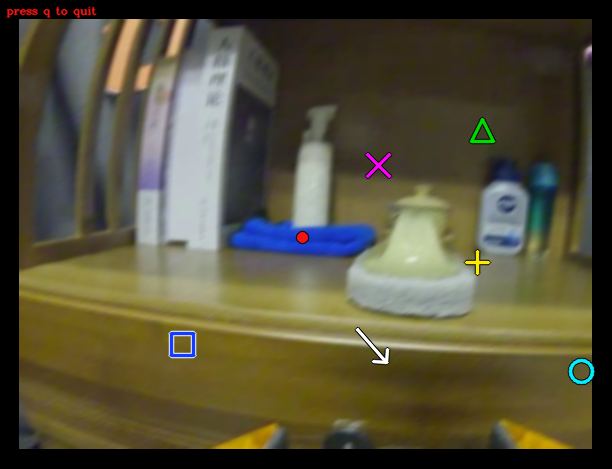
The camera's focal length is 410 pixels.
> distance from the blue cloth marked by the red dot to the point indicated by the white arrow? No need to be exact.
I get 236 mm.
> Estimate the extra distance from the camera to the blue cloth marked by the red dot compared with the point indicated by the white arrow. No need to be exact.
It's 223 mm deeper.
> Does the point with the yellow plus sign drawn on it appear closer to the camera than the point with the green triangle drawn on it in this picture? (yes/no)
Yes.
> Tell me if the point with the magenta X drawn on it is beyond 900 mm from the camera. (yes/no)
No.
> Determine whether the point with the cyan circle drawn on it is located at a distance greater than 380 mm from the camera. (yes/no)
No.
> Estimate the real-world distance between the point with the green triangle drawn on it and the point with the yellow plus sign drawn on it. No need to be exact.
They're about 221 mm apart.
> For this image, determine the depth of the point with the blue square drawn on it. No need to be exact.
About 203 mm.
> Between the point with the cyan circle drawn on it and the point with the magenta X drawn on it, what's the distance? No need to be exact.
Straight line: 409 mm.
